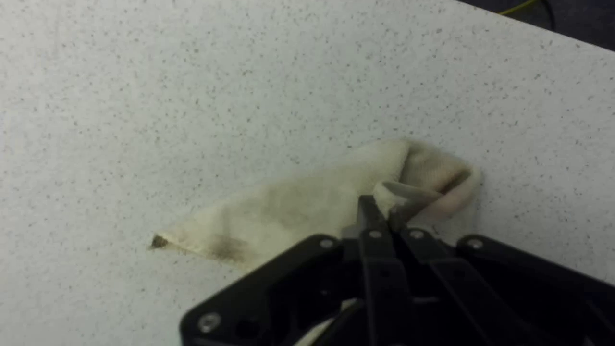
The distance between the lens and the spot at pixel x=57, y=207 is 0.25 m.
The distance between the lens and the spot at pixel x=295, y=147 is 0.23 m.
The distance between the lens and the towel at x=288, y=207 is 0.23 m.
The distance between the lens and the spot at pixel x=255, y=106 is 0.22 m.
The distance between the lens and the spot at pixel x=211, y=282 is 0.26 m.
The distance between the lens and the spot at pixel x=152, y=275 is 0.26 m.
